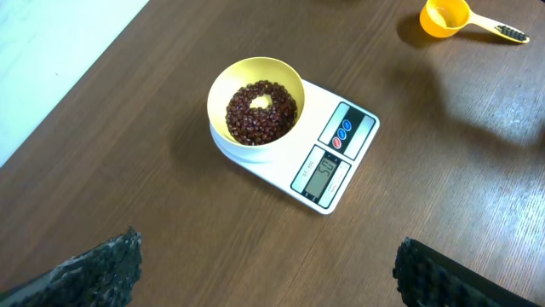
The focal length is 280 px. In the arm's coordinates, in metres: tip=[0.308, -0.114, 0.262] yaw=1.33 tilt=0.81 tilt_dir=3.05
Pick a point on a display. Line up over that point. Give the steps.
Display: at (323, 178)
Where the gripper would land: (305, 253)
Offset right in the image ≈ 0.026 m
Offset up in the image ≈ 0.090 m
Image right, in the arm's axes = (cos(yaw), sin(yaw)) = (cos(1.33), sin(1.33)) = (0.238, 0.971)
Image up, in the arm's axes = (-sin(yaw), cos(yaw)) = (-0.971, 0.238)
Move = offset right · image right + offset up · image up = 0.026 · (0.238, 0.971) + 0.090 · (-0.971, 0.238) = (-0.081, 0.047) m
Goal = tip + move = (0.308, -0.114) + (-0.081, 0.047) = (0.227, -0.067) m
Length of the move = √((-0.081)² + 0.047²) = 0.094 m
Lined up before moving (within 0.02 m)? 0.094 ≥ 0.02, so no
